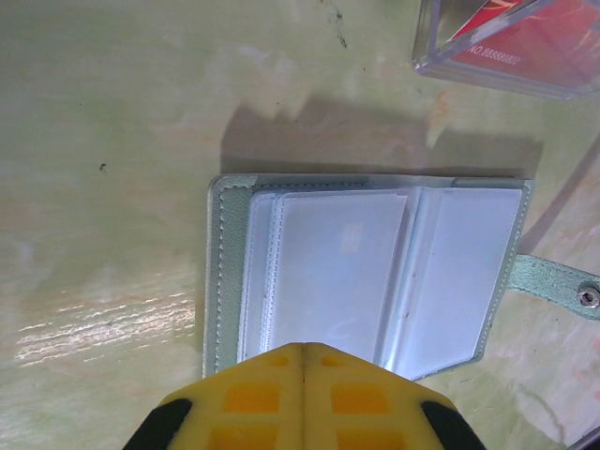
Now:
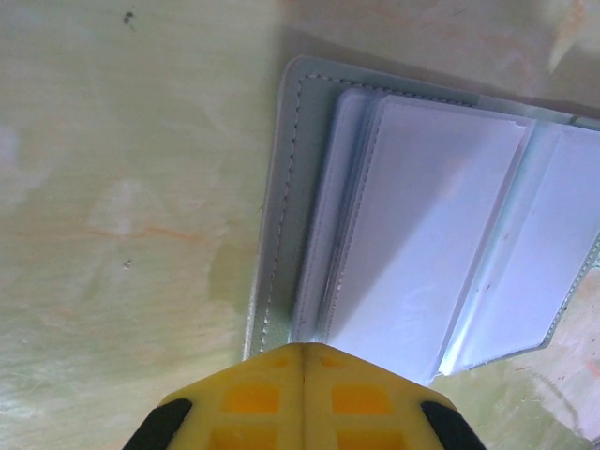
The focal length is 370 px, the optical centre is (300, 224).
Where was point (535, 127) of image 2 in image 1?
[421, 191]
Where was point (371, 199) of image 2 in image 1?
[287, 261]
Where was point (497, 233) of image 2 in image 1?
[404, 273]
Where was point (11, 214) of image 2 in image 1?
[28, 297]
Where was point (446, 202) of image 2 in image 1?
[351, 256]
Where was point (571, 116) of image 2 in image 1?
[452, 179]
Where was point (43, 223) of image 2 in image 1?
[50, 301]
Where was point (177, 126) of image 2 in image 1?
[139, 227]
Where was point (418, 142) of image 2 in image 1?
[318, 218]
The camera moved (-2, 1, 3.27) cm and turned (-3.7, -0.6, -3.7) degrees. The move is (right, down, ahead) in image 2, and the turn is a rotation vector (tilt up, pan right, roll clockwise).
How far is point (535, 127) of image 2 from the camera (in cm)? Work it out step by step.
Same point in image 1: (421, 191)
Lens distortion: small
With the camera's turn undone = (421, 191) rotated by (3.7, 0.6, 3.7) degrees = (429, 175)
Shift in x = 429 - 535 = -106 px
Pixels from centre = 429 - 300 = 129 px
Depth = (focal length * move right - pixels from centre * move ahead) / shift = (370 * (-2) - 129 * 3.27) / (-106) = (-740 - 421.83) / (-106) = -1161.83 / (-106) = 11.0 cm
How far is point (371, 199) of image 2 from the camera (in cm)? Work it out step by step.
Same point in image 1: (287, 261)
Lens distortion: small
With the camera's turn undone = (287, 261) rotated by (3.7, 0.6, 3.7) degrees = (289, 236)
Shift in x = 289 - 371 = -82 px
Pixels from centre = 289 - 300 = -11 px
Depth = (focal length * move right - pixels from centre * move ahead) / shift = (370 * (-2) - (-11) * 3.27) / (-82) = (-740 - (-35.97)) / (-82) = -704.03 / (-82) = 8.6 cm
